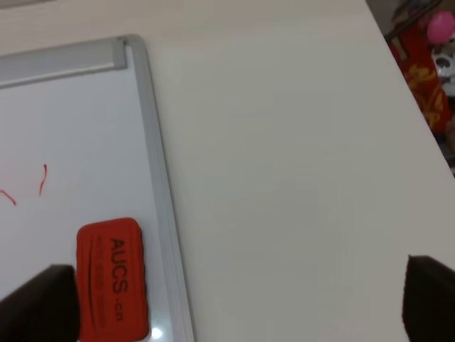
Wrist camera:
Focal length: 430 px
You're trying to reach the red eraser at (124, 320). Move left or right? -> Left, no doubt.
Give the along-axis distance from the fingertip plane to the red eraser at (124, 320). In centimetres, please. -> 19.8 centimetres in the pointing direction.
